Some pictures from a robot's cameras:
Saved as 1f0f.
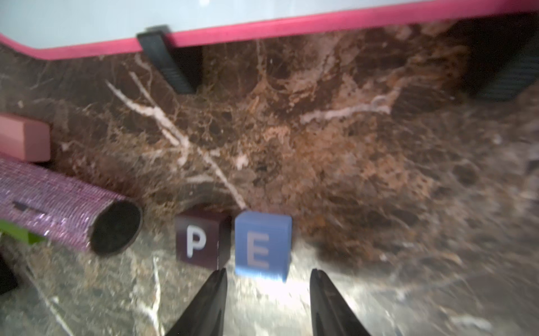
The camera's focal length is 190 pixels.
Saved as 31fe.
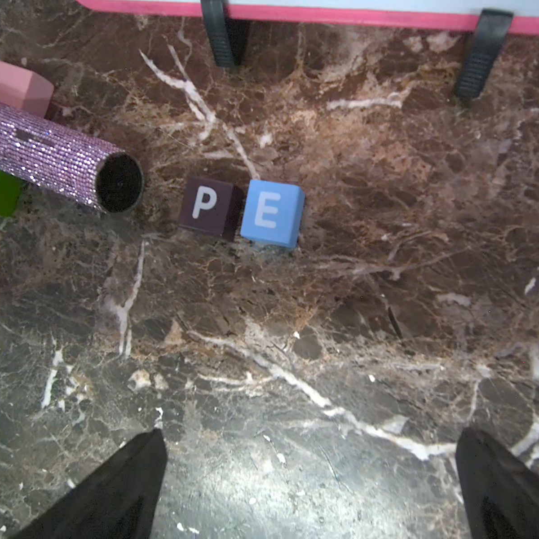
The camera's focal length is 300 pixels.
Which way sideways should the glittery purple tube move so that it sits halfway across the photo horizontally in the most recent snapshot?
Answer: right
